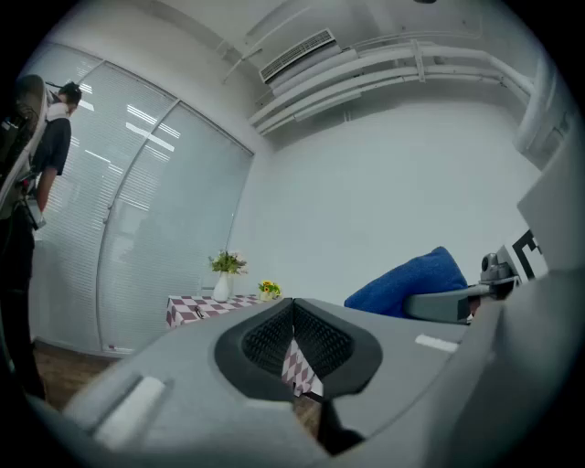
<question>From the viewpoint of this shot, is point column 179, row 176 under 2.1 meters away?
Options: Yes | No</question>
<answer>Yes</answer>
<question>Point column 242, row 130 and point column 186, row 195: which of them is farther from the lens?
Options: point column 186, row 195 | point column 242, row 130</question>
<answer>point column 242, row 130</answer>
<question>From where the camera is, is point column 210, row 227 the more distant one compared to point column 185, row 201?
Options: No | Yes</question>
<answer>Yes</answer>
<question>Which is closer: point column 203, row 142, point column 323, row 278?
Options: point column 203, row 142 | point column 323, row 278</question>
<answer>point column 323, row 278</answer>
